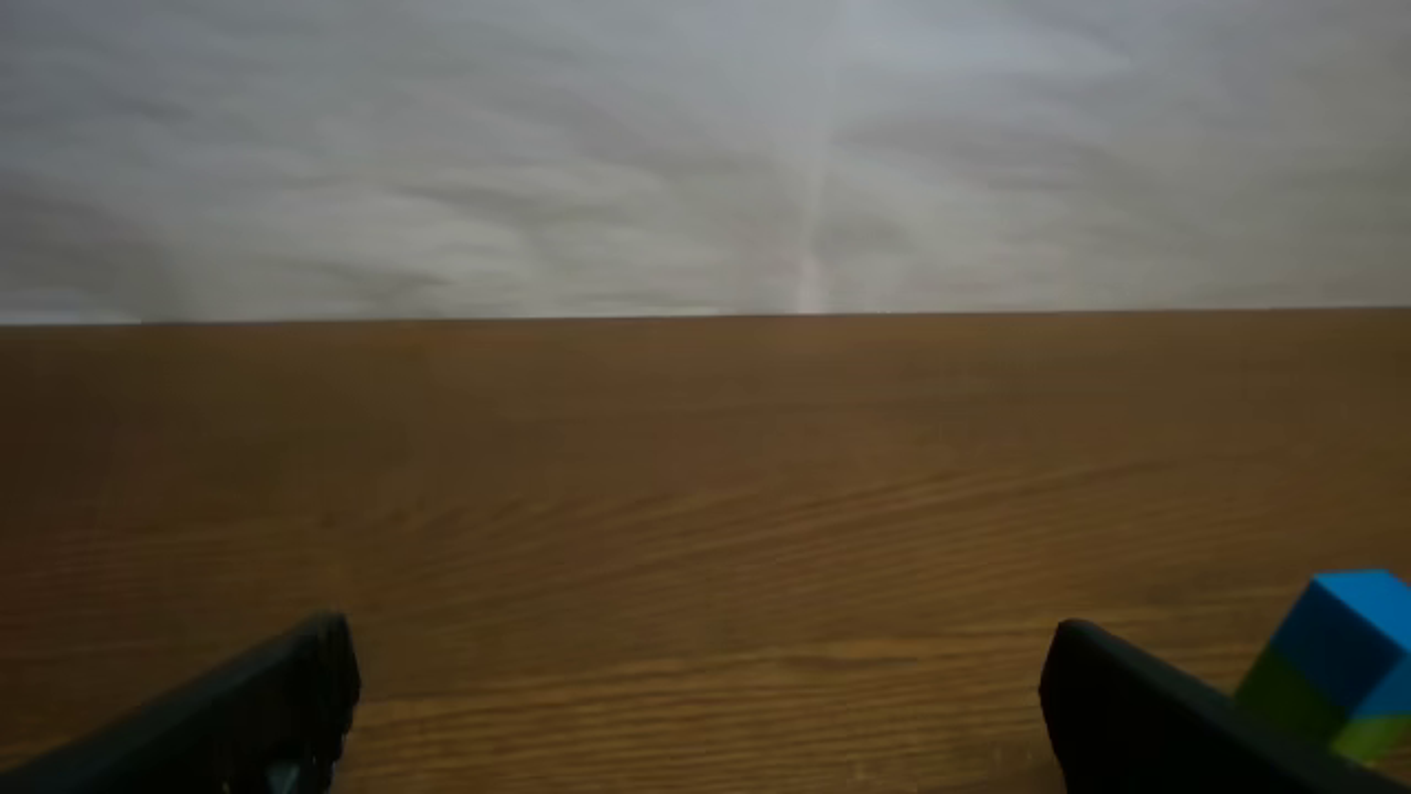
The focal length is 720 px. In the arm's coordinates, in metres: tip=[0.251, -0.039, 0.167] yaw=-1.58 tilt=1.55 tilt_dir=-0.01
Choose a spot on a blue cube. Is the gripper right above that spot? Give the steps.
Blue cube: at (1348, 636)
Spot straight below the gripper: below the image
Error right in the image ≈ 0.166 m
Error up in the image ≈ 0.074 m
Image right, in the arm's axes = (cos(yaw), sin(yaw)) = (cos(-1.58), sin(-1.58)) = (-0.009, -1.000)
Image up, in the arm's axes = (-sin(yaw), cos(yaw)) = (1.000, -0.009)
Move = error right * image right + error up * image up = 0.166 * (-0.009, -1.000) + 0.074 * (1.000, -0.009) = (0.073, -0.167) m
Goal = tip + move = (0.251, -0.039) + (0.073, -0.167) = (0.324, -0.206) m
Distance to move = sqrt(0.073^2 + (-0.167)^2) = 0.182 m
Lined up (within 0.02 m)? 0.182 >= 0.02, so no
